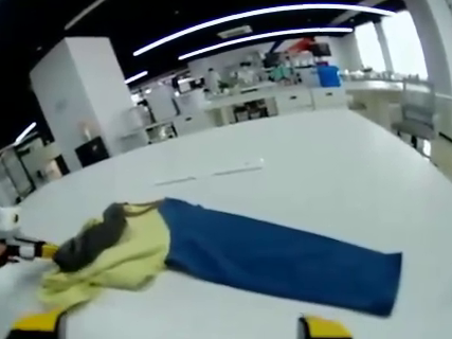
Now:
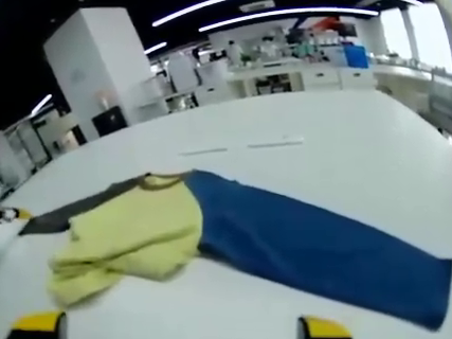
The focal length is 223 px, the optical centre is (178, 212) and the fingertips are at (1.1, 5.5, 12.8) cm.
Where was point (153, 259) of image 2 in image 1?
[127, 273]
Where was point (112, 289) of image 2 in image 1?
[95, 300]
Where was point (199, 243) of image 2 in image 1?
[166, 258]
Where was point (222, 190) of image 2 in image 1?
[189, 214]
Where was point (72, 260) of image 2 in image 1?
[59, 276]
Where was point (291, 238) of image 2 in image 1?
[245, 251]
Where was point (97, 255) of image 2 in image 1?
[81, 272]
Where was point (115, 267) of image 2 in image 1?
[96, 281]
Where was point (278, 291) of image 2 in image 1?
[239, 296]
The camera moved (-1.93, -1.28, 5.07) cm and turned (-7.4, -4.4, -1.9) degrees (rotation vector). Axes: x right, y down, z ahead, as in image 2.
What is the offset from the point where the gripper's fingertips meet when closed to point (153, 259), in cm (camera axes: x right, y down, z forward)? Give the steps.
Same point in image 1: (127, 273)
Lens distortion: too large to triangulate
Depth ~ 28.1 cm
Right of the camera = (x - centre x) * depth / focal length = (153 - 178) * 28.1 / 223 = -3.2 cm
Down from the camera = (y - centre y) * depth / focal length = (259 - 212) * 28.1 / 223 = 5.9 cm
From the fingertips = (right, down, depth) - fingertips = (-3.2, 5.9, 28.1) - (1.1, 5.5, 12.8) = (-4.3, 0.4, 15.3) cm
Is that point where the fingertips would close? no
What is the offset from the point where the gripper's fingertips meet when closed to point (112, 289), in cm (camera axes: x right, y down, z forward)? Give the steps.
Same point in image 1: (95, 300)
Lens distortion: too large to triangulate
Depth ~ 26.8 cm
Right of the camera ~ -8.5 cm
Down from the camera ~ 10.0 cm
From the fingertips = (right, down, depth) - fingertips = (-8.5, 10.0, 26.8) - (1.1, 5.5, 12.8) = (-9.6, 4.5, 14.0) cm
Is that point where the fingertips would close? no
